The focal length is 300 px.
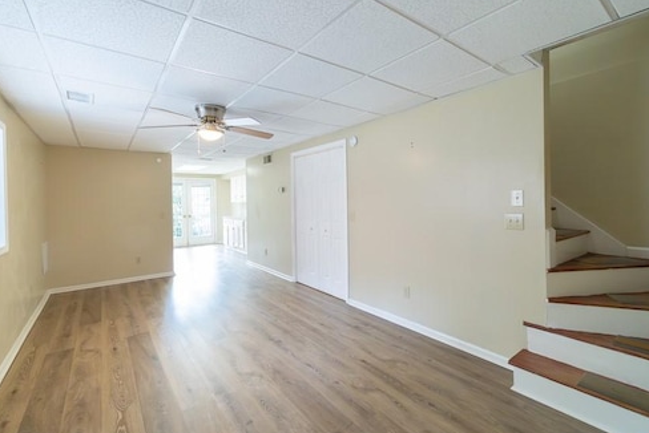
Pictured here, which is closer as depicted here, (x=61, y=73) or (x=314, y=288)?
(x=61, y=73)

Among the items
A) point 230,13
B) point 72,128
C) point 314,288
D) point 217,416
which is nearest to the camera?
point 230,13

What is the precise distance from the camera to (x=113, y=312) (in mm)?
3796

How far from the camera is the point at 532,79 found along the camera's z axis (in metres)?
2.26

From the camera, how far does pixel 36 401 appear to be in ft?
6.85

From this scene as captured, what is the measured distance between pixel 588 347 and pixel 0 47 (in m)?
4.18

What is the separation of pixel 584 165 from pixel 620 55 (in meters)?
1.05

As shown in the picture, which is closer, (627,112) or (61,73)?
(61,73)

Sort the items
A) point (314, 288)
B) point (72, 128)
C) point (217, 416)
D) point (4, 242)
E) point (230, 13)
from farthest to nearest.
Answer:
1. point (314, 288)
2. point (72, 128)
3. point (4, 242)
4. point (217, 416)
5. point (230, 13)

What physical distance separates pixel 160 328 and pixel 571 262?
4.09 metres

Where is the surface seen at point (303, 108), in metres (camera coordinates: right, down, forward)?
(-0.22, -1.13, 3.06)

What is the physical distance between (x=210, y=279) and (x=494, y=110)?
16.2 feet

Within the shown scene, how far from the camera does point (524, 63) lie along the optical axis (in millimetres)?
2138

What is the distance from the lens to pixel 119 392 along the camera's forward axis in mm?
2198

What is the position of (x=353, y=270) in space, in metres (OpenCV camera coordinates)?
(0.38, 0.71, 4.04)

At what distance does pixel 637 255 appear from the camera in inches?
110

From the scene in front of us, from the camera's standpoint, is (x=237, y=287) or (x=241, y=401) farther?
(x=237, y=287)

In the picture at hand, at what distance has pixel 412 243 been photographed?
10.6 ft

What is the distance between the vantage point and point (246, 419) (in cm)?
194

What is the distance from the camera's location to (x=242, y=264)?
6592 millimetres

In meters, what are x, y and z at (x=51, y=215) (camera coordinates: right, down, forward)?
(-4.21, -0.02, 4.57)

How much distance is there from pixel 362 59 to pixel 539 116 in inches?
56.0

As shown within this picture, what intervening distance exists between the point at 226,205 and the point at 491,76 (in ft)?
28.7
